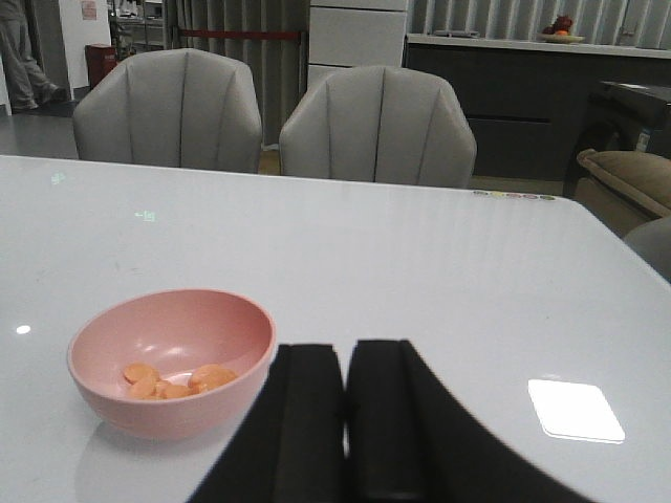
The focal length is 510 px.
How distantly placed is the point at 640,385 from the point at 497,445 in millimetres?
426

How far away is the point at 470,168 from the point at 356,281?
0.725 metres

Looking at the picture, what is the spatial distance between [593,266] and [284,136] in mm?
792

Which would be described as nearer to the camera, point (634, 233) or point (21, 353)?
point (21, 353)

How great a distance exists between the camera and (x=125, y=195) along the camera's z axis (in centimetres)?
78.3

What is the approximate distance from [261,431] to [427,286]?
494mm

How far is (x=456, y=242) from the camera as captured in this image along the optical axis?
0.685m

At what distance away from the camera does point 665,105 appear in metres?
1.586

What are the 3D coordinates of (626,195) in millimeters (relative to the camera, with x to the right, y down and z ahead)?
(773, -116, 1370)

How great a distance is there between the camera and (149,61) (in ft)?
4.480

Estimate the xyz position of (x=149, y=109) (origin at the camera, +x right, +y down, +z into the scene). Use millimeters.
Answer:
(-486, -344, 1375)

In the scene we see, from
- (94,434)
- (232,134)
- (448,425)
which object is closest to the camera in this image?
(448,425)

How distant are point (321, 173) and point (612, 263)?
0.781 m

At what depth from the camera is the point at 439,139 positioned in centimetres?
124.4

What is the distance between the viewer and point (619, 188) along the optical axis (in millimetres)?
1408

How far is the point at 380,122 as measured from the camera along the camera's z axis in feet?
4.357

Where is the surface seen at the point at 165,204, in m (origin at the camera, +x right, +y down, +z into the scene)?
(-0.244, -0.050, 0.754)

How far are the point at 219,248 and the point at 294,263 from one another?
0.098 metres

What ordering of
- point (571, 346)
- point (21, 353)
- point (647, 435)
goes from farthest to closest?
point (571, 346) → point (21, 353) → point (647, 435)

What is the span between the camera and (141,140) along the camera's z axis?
1.385m

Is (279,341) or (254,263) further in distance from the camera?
(254,263)

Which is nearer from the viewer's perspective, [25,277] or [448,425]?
[448,425]

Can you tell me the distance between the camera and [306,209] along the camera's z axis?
0.773 m
